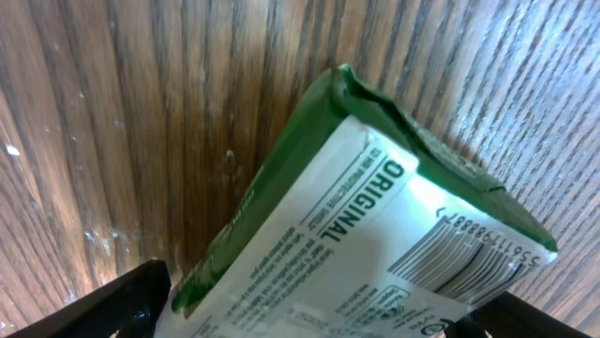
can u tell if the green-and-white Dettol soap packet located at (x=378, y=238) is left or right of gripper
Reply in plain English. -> From the hand's current position, the green-and-white Dettol soap packet located at (x=378, y=238) is to the right.
